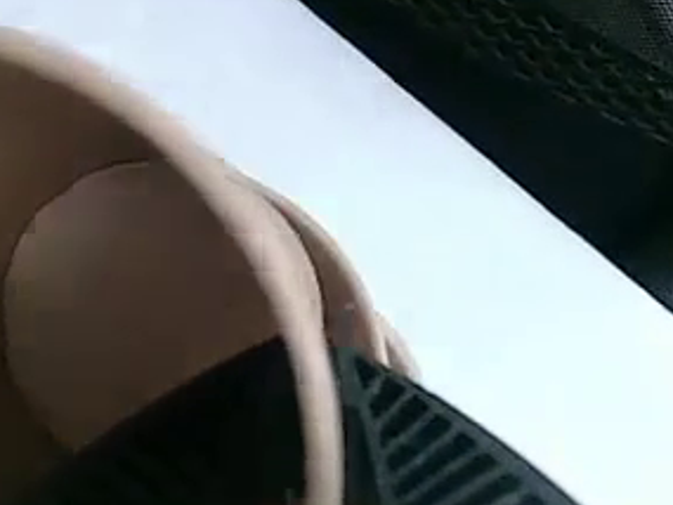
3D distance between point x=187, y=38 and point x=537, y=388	19 cm
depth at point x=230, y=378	13 cm
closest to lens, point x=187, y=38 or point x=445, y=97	Point x=187, y=38
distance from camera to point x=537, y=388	41 cm
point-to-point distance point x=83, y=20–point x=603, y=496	26 cm
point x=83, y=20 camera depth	40 cm
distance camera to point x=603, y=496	40 cm
